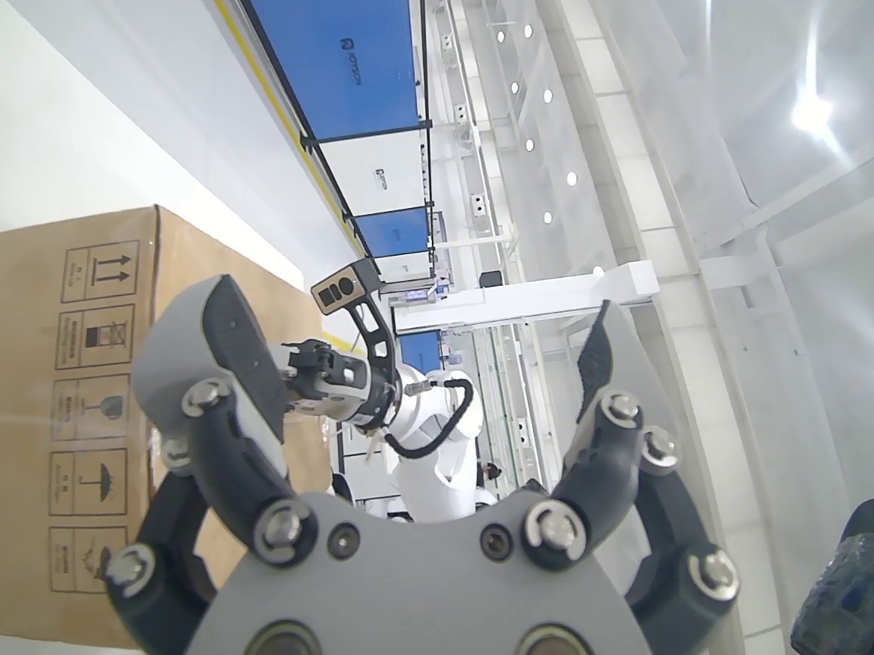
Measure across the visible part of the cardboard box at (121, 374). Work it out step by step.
True size ≈ 22.0 cm
Opposite edges: (84, 644), (145, 209)
Size in pixels = √((145 − 84)² + (644 − 209)²) = 439 px
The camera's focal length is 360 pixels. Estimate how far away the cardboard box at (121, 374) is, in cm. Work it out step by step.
Distance = focal length × true size / size in pixels = 360 × 22.0 / 439 = 18.0 cm
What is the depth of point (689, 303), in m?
4.92
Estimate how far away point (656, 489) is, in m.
0.07
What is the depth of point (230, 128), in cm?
193.1
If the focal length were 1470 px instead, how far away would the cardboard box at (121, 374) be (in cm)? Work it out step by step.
Distance = focal length × true size / size in pixels = 1470 × 22.0 / 439 = 73.7 cm
